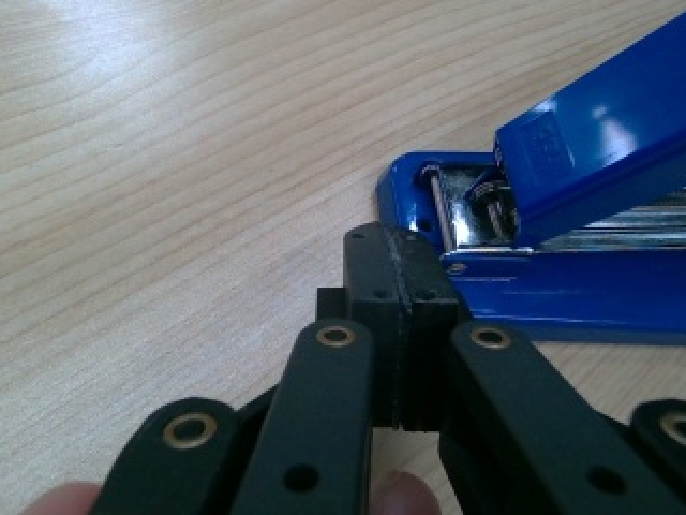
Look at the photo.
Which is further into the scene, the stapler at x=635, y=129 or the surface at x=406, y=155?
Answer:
surface at x=406, y=155
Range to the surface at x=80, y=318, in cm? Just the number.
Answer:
9.9
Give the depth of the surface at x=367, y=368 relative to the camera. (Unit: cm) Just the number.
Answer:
5.7
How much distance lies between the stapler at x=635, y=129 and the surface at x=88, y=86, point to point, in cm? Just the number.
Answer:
13.6
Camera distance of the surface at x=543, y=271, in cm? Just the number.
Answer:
11.1
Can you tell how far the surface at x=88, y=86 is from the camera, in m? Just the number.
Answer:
0.131
